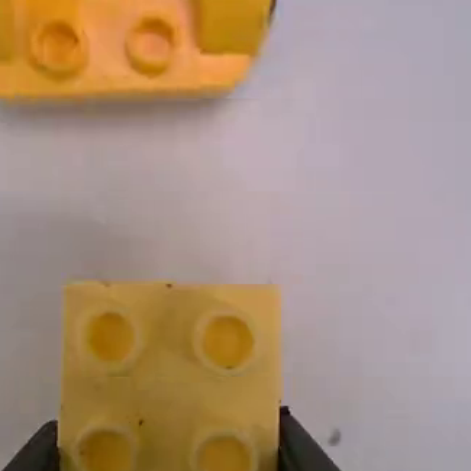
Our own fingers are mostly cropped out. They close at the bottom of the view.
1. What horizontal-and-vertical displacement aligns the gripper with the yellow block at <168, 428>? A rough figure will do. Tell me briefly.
Roughly 0 cm to the left and 1 cm up.
